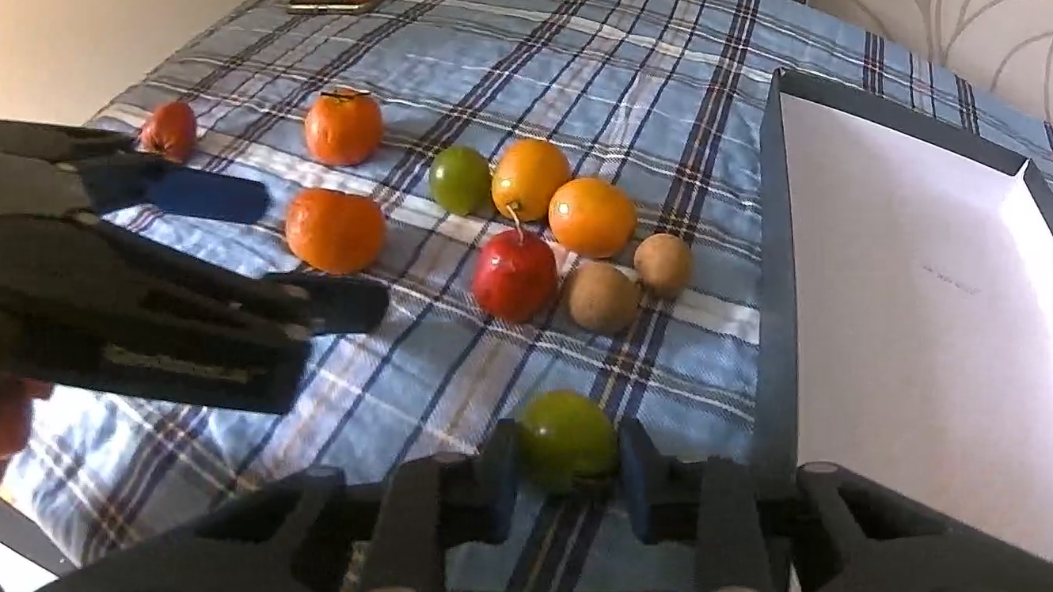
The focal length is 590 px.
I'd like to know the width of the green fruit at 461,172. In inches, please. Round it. 1 inch.
